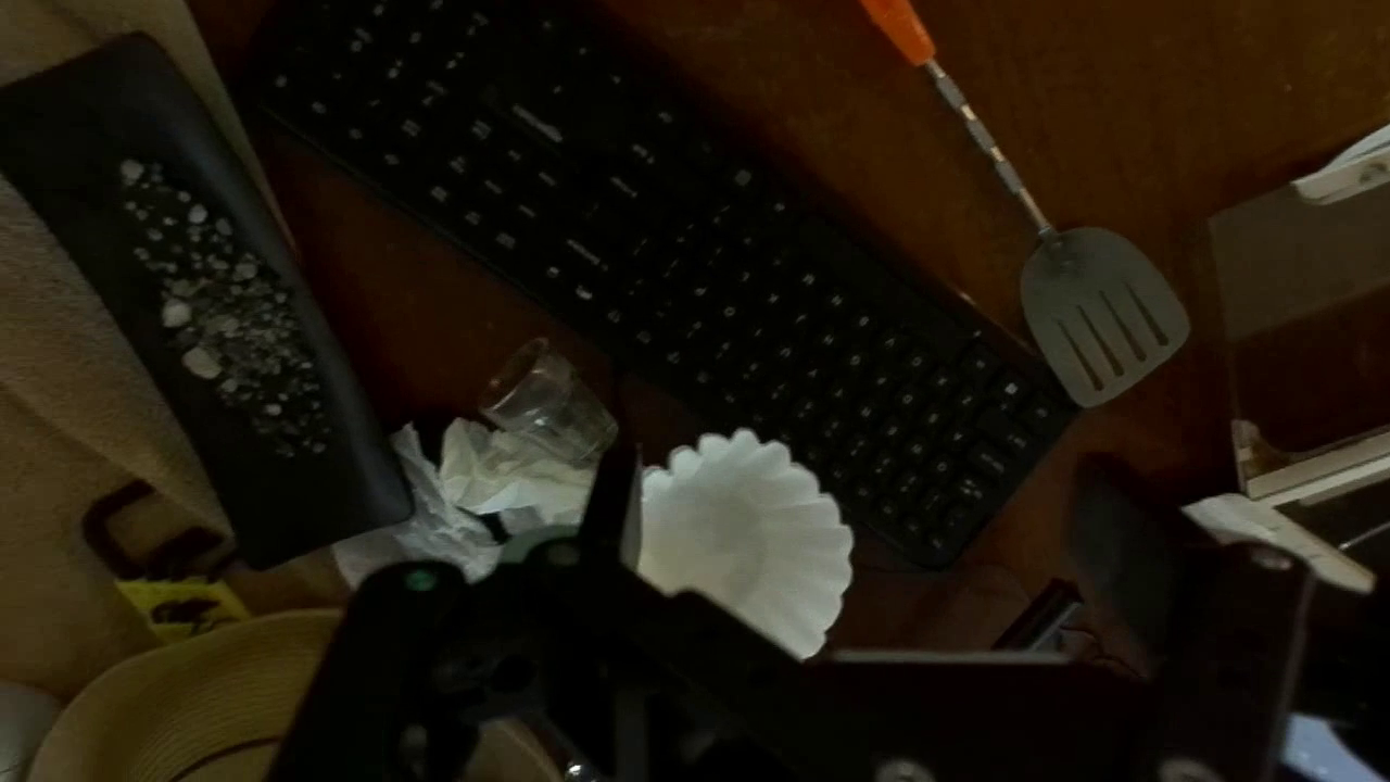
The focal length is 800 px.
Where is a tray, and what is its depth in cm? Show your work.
Location: (288, 499)
Opposite edges: (132, 347), (288, 249)
Span in pixels = √((288 − 132)² + (347 − 249)²) = 184 px
Real span ≈ 9.7 cm
Depth = focal length × real span / span in pixels = 800 × 9.7 / 184 = 42.2 cm
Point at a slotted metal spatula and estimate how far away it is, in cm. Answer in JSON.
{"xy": [1101, 294], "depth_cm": 42.4}
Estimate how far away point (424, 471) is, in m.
0.419
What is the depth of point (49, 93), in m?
0.361
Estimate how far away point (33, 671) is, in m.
0.487
